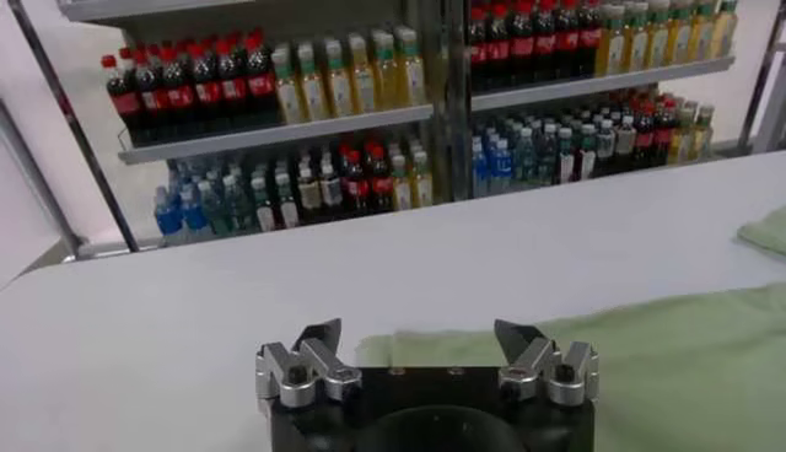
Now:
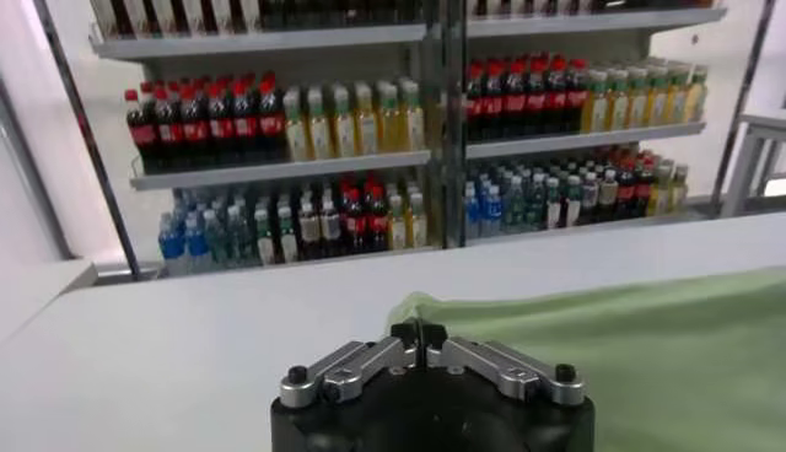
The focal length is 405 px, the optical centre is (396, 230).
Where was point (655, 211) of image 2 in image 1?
[676, 159]
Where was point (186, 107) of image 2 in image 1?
[168, 71]
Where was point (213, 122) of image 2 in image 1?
[198, 86]
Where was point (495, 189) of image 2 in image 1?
[503, 143]
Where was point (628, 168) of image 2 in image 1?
[647, 113]
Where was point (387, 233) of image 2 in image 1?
[391, 196]
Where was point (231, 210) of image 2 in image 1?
[227, 180]
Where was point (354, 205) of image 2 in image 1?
[354, 168]
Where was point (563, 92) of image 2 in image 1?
[575, 31]
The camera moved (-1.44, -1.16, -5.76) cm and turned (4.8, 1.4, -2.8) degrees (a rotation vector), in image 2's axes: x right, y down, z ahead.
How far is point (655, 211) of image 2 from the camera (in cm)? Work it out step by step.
Same point in image 1: (676, 159)
Lens distortion: small
Corrected for the turn = (676, 159) rotated by (-4.8, -1.4, 2.8) degrees = (661, 208)
Shift in x = 661 - 655 = 6 px, too small to triangulate
Estimated depth ≈ 145.4 cm
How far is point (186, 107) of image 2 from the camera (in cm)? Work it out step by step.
Same point in image 1: (168, 71)
Lens distortion: small
Corrected for the turn = (168, 71) rotated by (-4.8, -1.4, 2.8) degrees = (169, 96)
Shift in x = 169 - 186 = -17 px
Pixels from centre = 169 - 396 = -227 px
Depth = (focal length * move right - pixels from centre * move ahead) / shift = (405 * (-1.44) - (-227) * (-5.76)) / (-17) = (-583.2 - 1307.52) / (-17) = -1890.72 / (-17) = 111.2 cm
